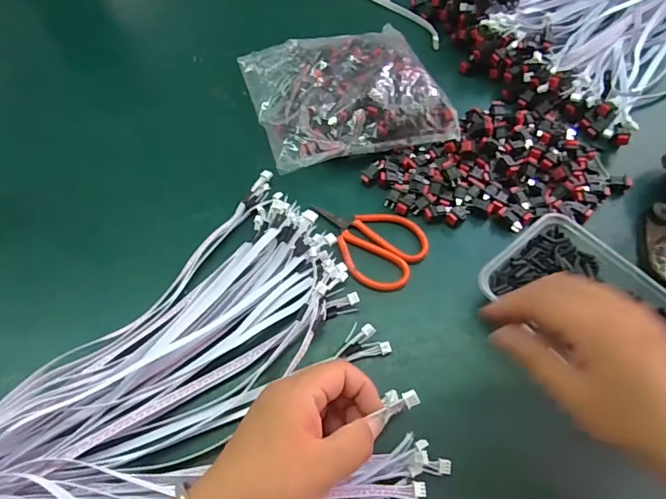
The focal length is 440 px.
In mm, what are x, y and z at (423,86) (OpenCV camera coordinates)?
(91, -165, 448)

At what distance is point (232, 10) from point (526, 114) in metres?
0.395

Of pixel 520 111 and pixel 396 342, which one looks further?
pixel 520 111

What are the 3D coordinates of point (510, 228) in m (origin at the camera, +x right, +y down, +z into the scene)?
(0.167, -0.020, 0.417)

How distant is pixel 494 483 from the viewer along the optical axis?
1.033 feet

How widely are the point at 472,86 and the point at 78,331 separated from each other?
49.1 centimetres

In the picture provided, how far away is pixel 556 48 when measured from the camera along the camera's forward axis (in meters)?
0.498

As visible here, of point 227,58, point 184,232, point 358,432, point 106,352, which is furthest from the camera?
point 227,58

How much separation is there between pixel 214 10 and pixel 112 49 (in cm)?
14.0

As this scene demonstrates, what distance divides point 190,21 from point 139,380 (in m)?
0.465

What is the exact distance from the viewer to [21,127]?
0.491 meters

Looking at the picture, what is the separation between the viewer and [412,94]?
44.3cm

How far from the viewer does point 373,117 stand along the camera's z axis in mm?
438

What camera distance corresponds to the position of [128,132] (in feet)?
1.647

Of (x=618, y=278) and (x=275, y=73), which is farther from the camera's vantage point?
(x=275, y=73)

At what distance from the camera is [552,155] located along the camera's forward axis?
0.438 metres

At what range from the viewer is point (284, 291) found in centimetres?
37.4

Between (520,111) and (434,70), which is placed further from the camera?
(434,70)

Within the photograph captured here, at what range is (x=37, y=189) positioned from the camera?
0.453m

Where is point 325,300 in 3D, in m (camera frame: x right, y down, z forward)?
(-0.006, 0.043, 0.374)

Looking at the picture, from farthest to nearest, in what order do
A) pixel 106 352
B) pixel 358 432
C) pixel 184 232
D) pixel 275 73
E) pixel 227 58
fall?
1. pixel 227 58
2. pixel 275 73
3. pixel 184 232
4. pixel 106 352
5. pixel 358 432

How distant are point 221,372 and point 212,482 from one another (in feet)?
0.381

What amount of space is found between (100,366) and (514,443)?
12.44 inches
